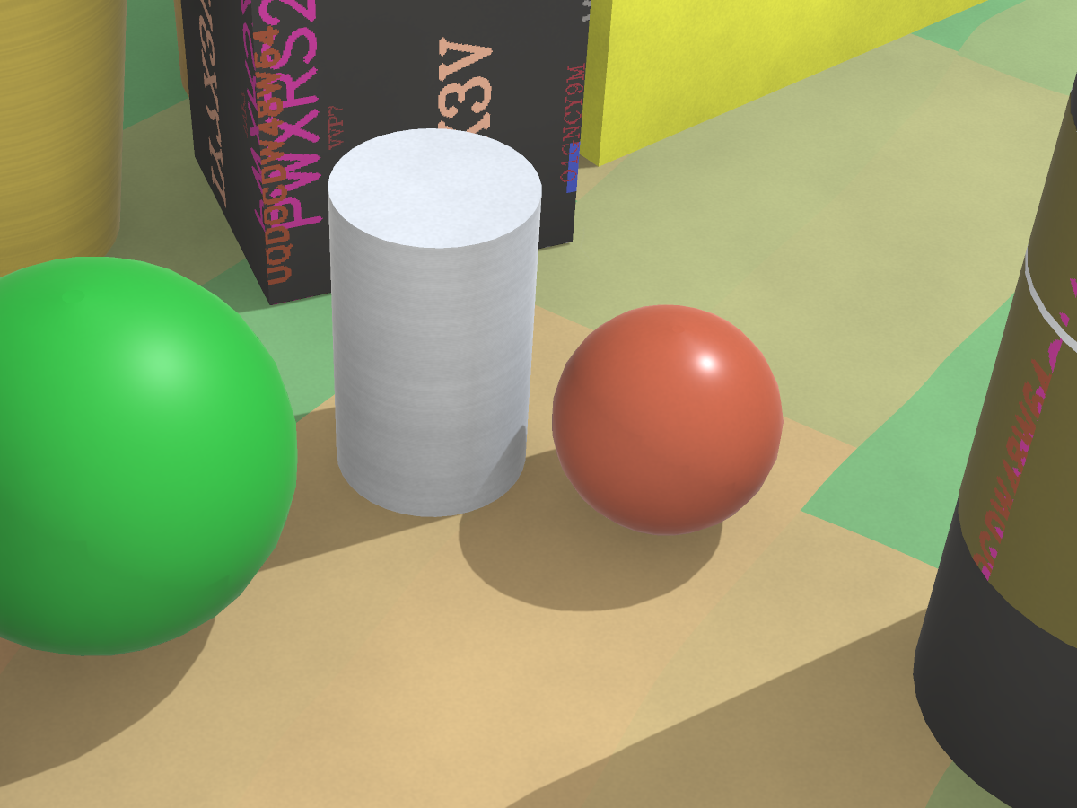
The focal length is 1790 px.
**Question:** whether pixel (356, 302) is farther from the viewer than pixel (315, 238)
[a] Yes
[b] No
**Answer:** b

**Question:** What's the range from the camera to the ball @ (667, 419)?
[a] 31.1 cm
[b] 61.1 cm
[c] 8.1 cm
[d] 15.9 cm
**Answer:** a

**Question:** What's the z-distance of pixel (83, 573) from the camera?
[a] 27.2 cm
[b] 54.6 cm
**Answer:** a

